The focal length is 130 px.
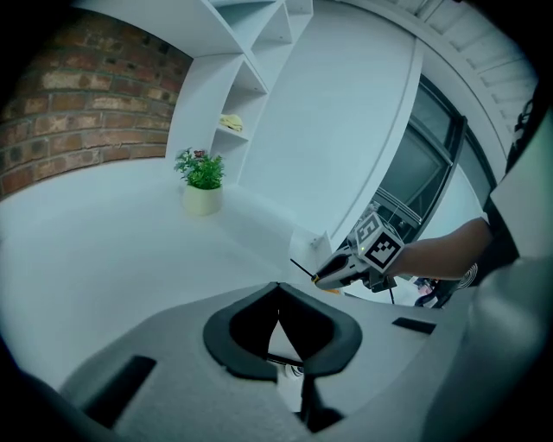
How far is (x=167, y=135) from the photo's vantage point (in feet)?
1.37

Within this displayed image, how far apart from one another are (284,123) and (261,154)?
0.879 feet

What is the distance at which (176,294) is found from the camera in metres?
0.16

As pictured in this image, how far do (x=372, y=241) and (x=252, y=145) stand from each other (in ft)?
3.08

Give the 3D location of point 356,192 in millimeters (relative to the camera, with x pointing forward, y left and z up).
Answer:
(857, -577, 193)

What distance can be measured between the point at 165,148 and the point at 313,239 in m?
0.86

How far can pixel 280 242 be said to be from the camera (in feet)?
1.30

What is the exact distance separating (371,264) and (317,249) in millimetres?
470

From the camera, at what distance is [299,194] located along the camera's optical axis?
93.4cm

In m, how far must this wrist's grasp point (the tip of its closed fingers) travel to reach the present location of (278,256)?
0.23

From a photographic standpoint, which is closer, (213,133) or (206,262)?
(206,262)

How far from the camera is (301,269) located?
494 millimetres

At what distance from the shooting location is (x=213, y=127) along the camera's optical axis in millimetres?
333

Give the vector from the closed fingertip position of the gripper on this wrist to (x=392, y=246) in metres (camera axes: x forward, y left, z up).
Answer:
(0.066, -0.187, 0.006)

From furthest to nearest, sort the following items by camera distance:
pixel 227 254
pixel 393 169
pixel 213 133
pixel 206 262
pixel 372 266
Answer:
1. pixel 393 169
2. pixel 213 133
3. pixel 227 254
4. pixel 206 262
5. pixel 372 266

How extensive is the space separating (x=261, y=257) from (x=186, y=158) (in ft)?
1.05

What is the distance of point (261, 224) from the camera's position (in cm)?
44.3

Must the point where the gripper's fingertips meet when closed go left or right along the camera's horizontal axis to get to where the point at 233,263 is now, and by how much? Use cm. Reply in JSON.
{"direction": "left", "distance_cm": 10.0}

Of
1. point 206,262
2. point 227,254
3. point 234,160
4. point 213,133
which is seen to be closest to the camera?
point 206,262

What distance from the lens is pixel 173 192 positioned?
37.1 cm

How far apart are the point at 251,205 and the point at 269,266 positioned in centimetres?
31.5

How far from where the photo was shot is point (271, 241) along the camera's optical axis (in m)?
0.38

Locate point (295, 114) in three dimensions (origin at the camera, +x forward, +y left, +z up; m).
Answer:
(0.729, -0.125, 0.694)

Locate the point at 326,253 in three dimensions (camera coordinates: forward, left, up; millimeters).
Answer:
(545, -216, -154)

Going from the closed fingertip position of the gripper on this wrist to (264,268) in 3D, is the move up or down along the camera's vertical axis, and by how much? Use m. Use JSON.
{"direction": "down", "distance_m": 0.059}

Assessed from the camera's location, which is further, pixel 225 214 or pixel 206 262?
pixel 225 214

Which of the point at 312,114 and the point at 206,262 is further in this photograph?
the point at 312,114
